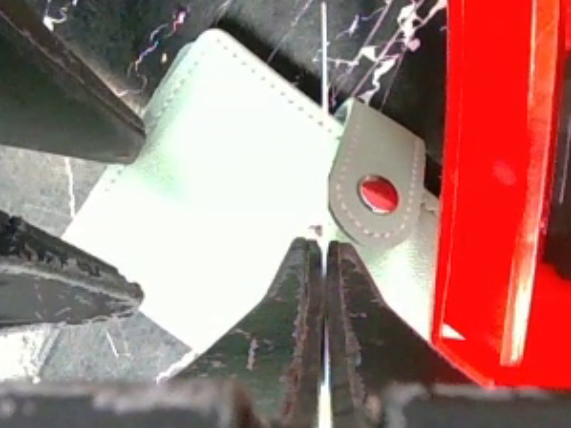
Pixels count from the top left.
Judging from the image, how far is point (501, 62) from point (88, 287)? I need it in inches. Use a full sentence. The real-world distance between point (501, 62) and point (88, 287) is approximately 4 in.
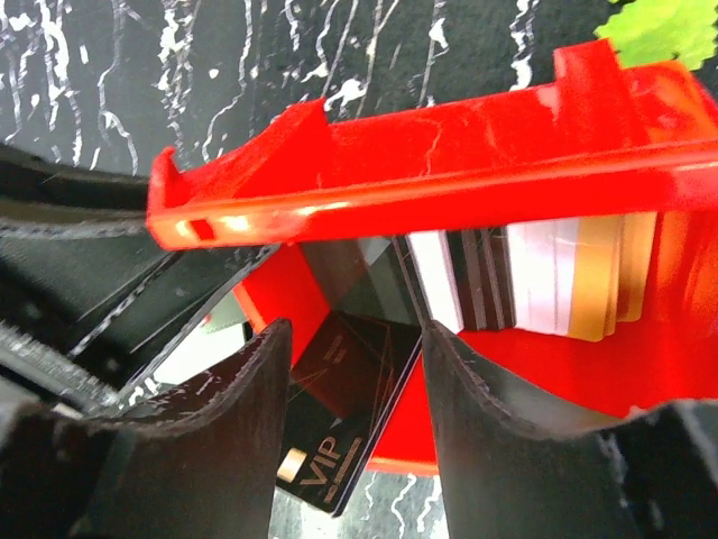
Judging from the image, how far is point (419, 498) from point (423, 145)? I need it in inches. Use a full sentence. The real-world distance between point (419, 498) and point (423, 145) is approximately 8 in.
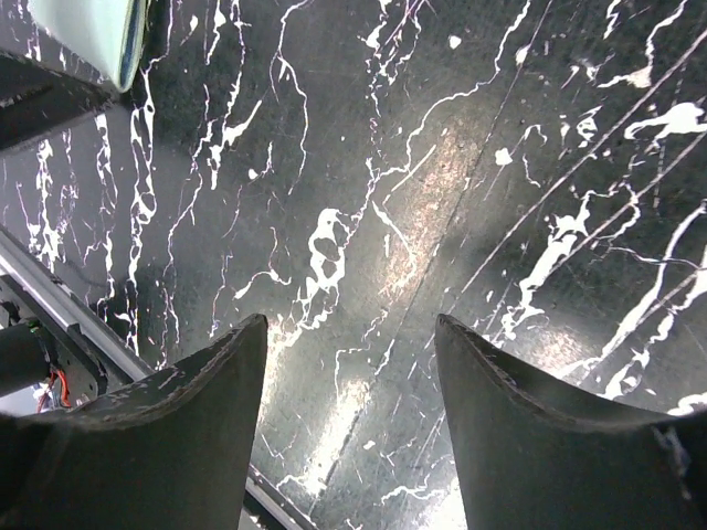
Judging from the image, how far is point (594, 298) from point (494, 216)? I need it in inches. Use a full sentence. The real-world distance between point (594, 298) and point (494, 216) is approximately 2 in.
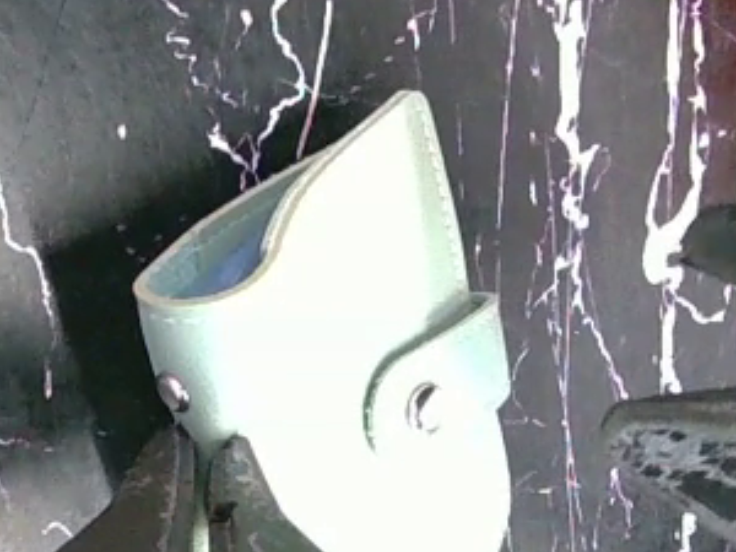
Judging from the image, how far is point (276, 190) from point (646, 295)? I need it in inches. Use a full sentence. The real-world distance between point (276, 190) and point (646, 295) is approximately 5 in.
